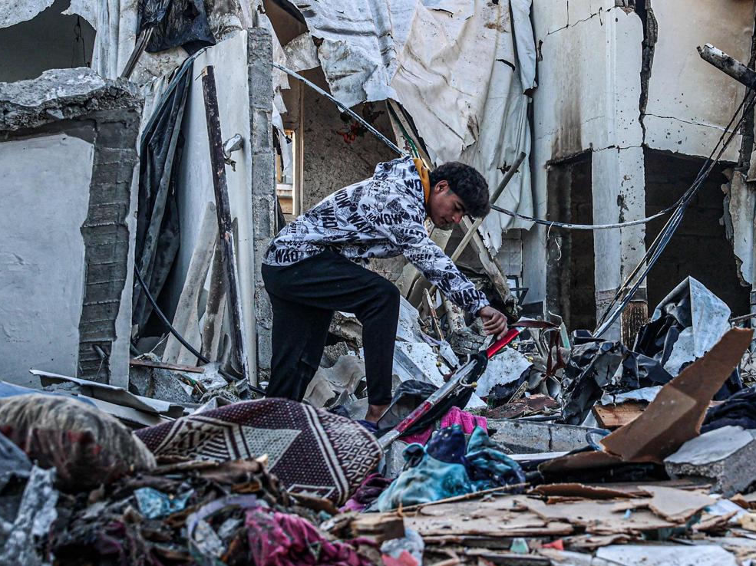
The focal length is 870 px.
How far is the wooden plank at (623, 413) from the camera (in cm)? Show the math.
Opposite edges: (592, 411), (647, 406)
Actual span ≈ 28.9 cm
Span in pixels = sqrt((647 - 592)^2 + (411 - 406)^2) = 55 px
Distance from the camera = focal length * actual span / span in pixels = 870 * 28.9 / 55 = 457.1 cm
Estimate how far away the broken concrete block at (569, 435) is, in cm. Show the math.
Opposite edges: (549, 429), (593, 429)
Actual span ≈ 21.4 cm
Span in pixels = 593 - 549 = 44 px
Distance from the camera = focal length * actual span / span in pixels = 870 * 21.4 / 44 = 423.1 cm
